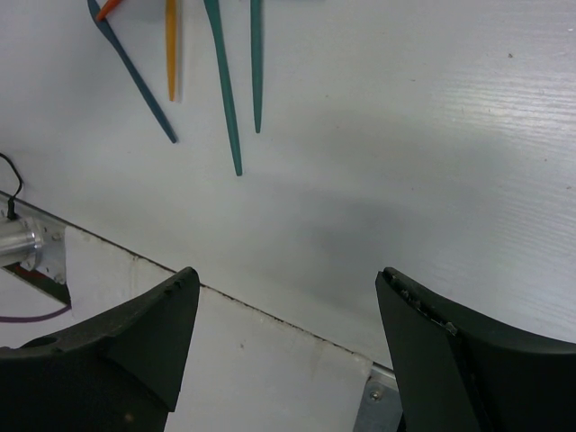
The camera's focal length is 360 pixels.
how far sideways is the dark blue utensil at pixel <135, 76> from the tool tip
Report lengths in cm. left by 15.0
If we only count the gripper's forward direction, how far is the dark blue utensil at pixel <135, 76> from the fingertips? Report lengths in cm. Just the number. 25.2
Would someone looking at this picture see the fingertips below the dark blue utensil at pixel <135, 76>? yes
